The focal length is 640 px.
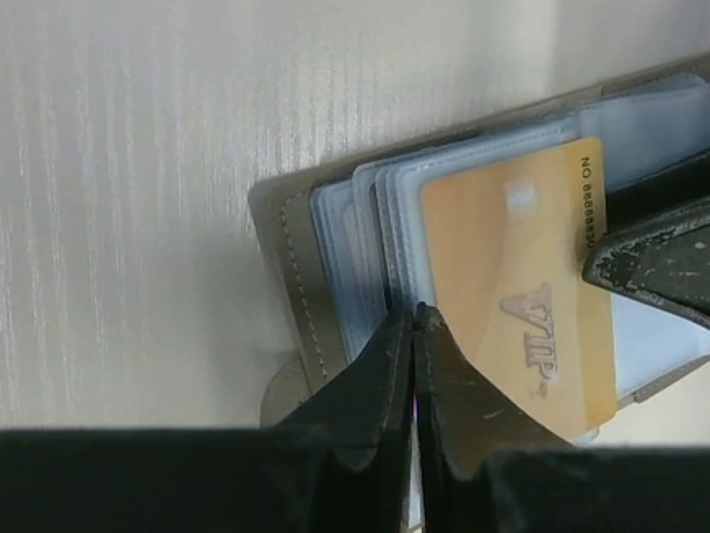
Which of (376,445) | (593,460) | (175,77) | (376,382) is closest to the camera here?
(593,460)

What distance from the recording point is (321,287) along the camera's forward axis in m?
0.152

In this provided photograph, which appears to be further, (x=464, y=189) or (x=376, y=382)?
(x=464, y=189)

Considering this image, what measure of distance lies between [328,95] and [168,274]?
52mm

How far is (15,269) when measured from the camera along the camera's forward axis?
0.126 meters

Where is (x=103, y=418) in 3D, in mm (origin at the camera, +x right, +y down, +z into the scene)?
(-53, 32, 139)

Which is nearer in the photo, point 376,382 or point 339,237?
point 376,382

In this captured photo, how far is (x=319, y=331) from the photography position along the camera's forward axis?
15.4 cm

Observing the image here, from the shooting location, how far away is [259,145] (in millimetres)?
139

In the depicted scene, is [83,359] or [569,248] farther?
[569,248]

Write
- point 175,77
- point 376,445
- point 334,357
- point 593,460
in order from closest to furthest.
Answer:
point 593,460
point 376,445
point 175,77
point 334,357

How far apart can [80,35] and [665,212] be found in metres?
0.135

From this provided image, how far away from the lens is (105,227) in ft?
0.428

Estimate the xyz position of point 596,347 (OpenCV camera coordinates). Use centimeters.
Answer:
(6.9, 2.3, 17.6)

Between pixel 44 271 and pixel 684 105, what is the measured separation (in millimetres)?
168

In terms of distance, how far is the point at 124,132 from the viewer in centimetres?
12.8

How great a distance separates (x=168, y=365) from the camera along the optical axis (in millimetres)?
142

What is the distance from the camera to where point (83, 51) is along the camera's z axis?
0.398 ft

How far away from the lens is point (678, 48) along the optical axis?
18.4 cm

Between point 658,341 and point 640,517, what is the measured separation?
17.9 cm

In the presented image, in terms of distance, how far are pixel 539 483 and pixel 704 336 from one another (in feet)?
0.654

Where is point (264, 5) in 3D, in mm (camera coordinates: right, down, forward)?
(-19, -55, 132)
